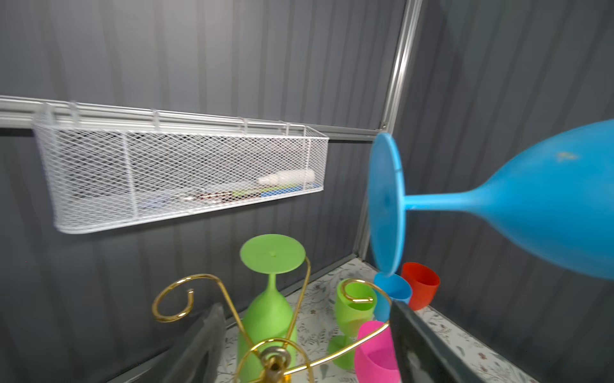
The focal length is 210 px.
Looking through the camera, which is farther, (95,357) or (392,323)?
(95,357)

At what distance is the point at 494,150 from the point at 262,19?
61.7 cm

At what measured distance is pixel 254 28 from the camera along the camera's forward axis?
15.52 inches

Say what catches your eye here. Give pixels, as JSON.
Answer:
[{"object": "green wine glass", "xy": [266, 318]}, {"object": "blue stem", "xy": [438, 201]}]

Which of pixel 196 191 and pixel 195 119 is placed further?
pixel 195 119

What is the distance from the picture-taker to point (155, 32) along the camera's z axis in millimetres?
312

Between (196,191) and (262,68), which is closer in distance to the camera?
(196,191)

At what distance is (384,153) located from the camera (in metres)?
0.114

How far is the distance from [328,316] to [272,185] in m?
0.398

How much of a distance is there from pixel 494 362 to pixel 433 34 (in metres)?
0.827

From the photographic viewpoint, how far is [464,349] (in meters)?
0.550

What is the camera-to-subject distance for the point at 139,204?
0.260 meters

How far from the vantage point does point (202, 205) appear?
31.2cm

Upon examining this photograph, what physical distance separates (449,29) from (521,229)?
0.711 metres

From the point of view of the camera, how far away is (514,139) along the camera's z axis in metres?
0.519

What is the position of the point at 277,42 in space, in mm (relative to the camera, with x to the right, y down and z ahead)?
(-60, -279, 429)

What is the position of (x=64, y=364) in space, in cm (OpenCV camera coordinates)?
(-41.8, 27.7, 36.9)

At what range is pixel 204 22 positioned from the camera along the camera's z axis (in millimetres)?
344
